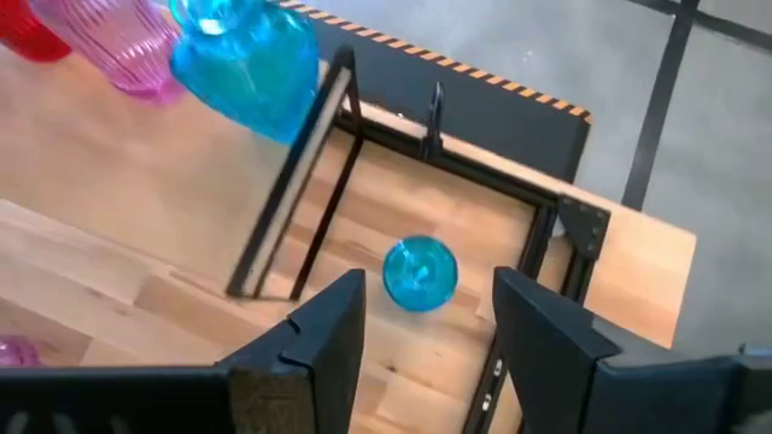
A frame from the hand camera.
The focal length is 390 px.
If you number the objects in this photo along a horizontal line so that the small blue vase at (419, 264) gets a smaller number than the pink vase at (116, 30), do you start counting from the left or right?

right

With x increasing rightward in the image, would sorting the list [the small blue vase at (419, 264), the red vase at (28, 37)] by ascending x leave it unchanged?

no

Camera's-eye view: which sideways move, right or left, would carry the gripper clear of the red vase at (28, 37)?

right

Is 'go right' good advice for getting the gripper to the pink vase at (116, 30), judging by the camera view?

no

